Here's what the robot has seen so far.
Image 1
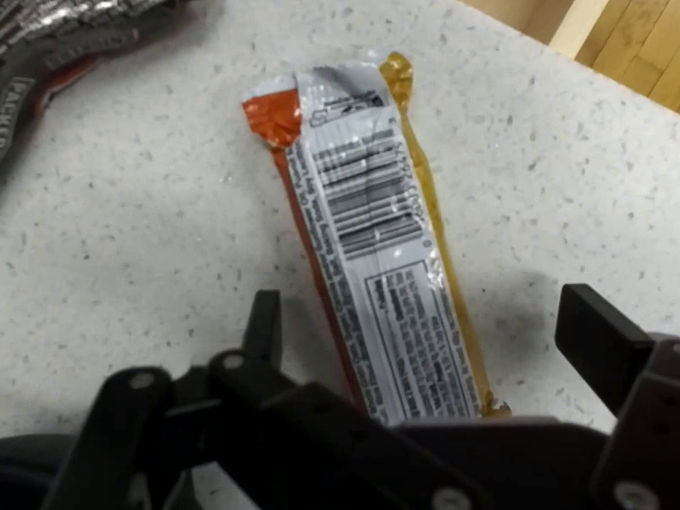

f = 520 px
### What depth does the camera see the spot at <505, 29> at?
~158 mm.

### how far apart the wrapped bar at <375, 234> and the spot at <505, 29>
~76 mm.

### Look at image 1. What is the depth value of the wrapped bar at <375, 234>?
~146 mm.

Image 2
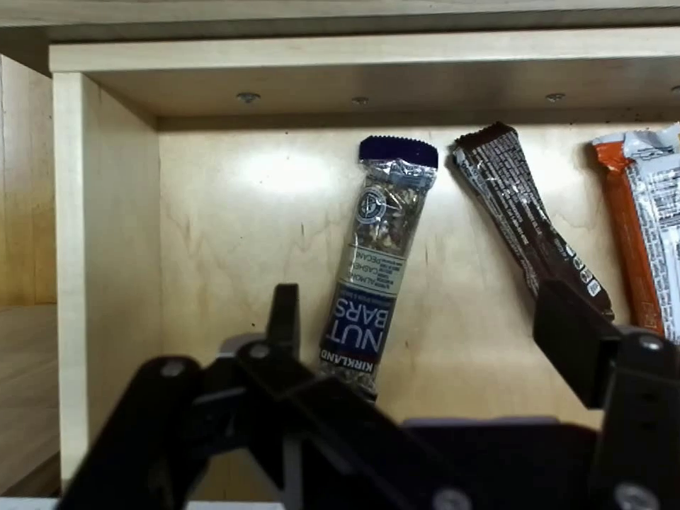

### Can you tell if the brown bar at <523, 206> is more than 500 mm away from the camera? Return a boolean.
False

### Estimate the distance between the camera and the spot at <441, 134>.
~303 mm.

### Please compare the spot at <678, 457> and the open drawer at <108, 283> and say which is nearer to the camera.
The spot at <678, 457>.

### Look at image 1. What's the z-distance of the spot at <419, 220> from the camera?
~146 mm.

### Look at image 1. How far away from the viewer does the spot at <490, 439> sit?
~90 mm.

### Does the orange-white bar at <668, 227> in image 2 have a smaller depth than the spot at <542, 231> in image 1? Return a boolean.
False

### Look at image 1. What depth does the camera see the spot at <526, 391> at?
~178 mm.

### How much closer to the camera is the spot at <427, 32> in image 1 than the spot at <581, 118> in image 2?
139 mm.

